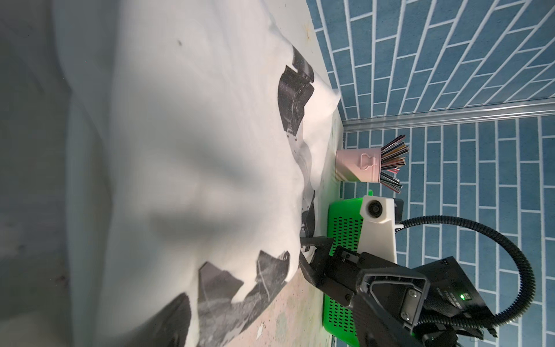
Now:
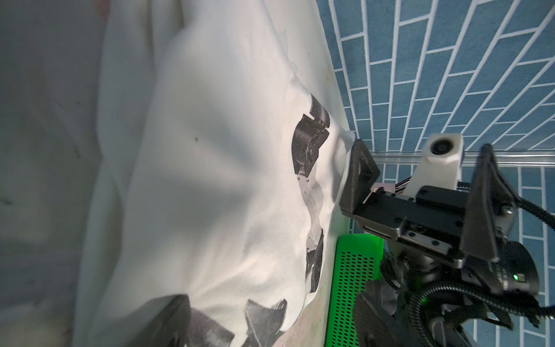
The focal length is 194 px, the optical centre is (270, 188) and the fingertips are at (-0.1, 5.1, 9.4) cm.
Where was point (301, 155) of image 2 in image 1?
[287, 111]
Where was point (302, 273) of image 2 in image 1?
[297, 228]
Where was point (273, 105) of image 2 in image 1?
[252, 50]
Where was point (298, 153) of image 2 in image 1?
[285, 109]
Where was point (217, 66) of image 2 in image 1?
out of view
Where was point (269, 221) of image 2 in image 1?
[266, 172]
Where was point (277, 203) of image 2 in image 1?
[271, 157]
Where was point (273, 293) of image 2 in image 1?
[277, 243]
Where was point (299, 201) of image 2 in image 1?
[291, 159]
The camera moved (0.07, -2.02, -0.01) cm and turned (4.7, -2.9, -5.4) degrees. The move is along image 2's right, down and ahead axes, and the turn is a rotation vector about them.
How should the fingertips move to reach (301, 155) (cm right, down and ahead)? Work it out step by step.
Match in image 1: (287, 111)
Lens distortion: small, but non-square pixels can throw off triangulation
Estimated depth ≈ 17.9 cm
Right of the camera ≈ 2.9 cm
Down from the camera ≈ -2.9 cm
From the fingertips = (right, down, depth) - fingertips = (2.9, -2.9, 17.9) - (-0.1, 5.1, 9.4) = (3.0, -8.0, 8.5) cm
Is that point where the fingertips would close? no
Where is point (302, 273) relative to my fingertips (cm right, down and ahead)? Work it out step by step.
Match in image 1: (297, 228)
Lens distortion: small, but non-square pixels can throw off triangulation
Estimated depth ≈ 18.0 cm
Right of the camera ≈ 3.0 cm
Down from the camera ≈ 7.3 cm
From the fingertips = (right, down, depth) - fingertips = (3.0, 7.3, 18.0) - (-0.1, 5.1, 9.4) = (3.1, 2.2, 8.6) cm
Is that point where the fingertips would close? no
